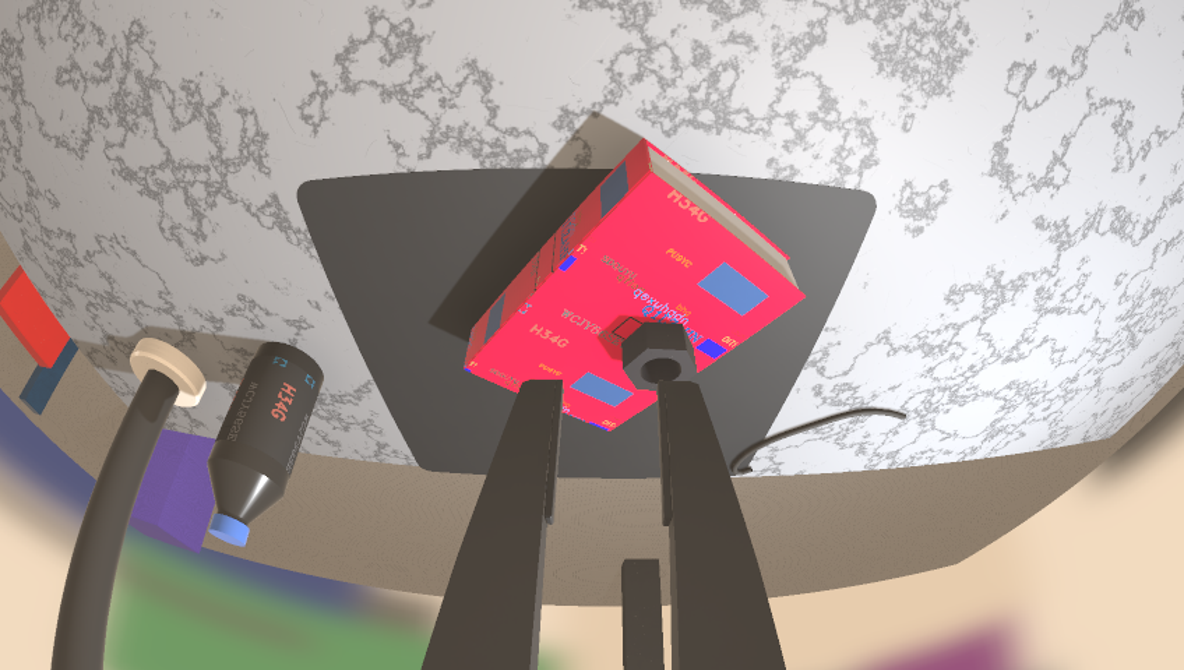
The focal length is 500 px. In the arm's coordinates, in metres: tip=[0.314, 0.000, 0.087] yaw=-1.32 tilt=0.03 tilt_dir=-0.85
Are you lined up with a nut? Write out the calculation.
Nut: at (656, 346)
Going straight down, the gripper lands at: (600, 94)
Gap right in the image ≈ 0.029 m
Gap up in the image ≈ -0.120 m
Image right, in the arm's axes = (cos(yaw), sin(yaw)) = (cos(-1.32), sin(-1.32)) = (0.248, -0.969)
Image up, in the arm's axes = (-sin(yaw), cos(yaw)) = (0.969, 0.248)
Move = gap right * image right + gap up * image up = 0.029 * (0.248, -0.969) + (-0.120) * (0.969, 0.248) = (-0.109, -0.058) m
Target = tip + move = (0.314, 0.000) + (-0.109, -0.058) = (0.205, -0.058) m
Length of the move = sqrt((-0.109)^2 + (-0.058)^2) = 0.123 m
Lined up (within 0.02 m)? 0.123 >= 0.02, so no
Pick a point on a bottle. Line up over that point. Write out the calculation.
Bottle: at (261, 437)
Going straight down, the gripper lands at: (600, 94)
Gap right in the image ≈ -0.247 m
Gap up in the image ≈ -0.182 m
Image right, in the arm's axes = (cos(yaw), sin(yaw)) = (cos(-1.32), sin(-1.32)) = (0.248, -0.969)
Image up, in the arm's axes = (-sin(yaw), cos(yaw)) = (0.969, 0.248)
Move = gap right * image right + gap up * image up = -0.247 * (0.248, -0.969) + (-0.182) * (0.969, 0.248) = (-0.238, 0.194) m
Target = tip + move = (0.314, 0.000) + (-0.238, 0.194) = (0.076, 0.194) m
Length of the move = sqrt((-0.238)^2 + 0.194^2) = 0.307 m
Lined up before moving (within 0.02 m)? 0.307 >= 0.02, so no
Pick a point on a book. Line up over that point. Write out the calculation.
Book: at (631, 284)
Going straight down, the gripper lands at: (600, 94)
Gap right in the image ≈ 0.015 m
Gap up in the image ≈ -0.091 m
Image right, in the arm's axes = (cos(yaw), sin(yaw)) = (cos(-1.32), sin(-1.32)) = (0.248, -0.969)
Image up, in the arm's axes = (-sin(yaw), cos(yaw)) = (0.969, 0.248)
Move = gap right * image right + gap up * image up = 0.015 * (0.248, -0.969) + (-0.091) * (0.969, 0.248) = (-0.084, -0.037) m
Target = tip + move = (0.314, 0.000) + (-0.084, -0.037) = (0.230, -0.037) m
Length of the move = sqrt((-0.084)^2 + (-0.037)^2) = 0.092 m
Lined up before moving (within 0.02 m)? 0.092 >= 0.02, so no
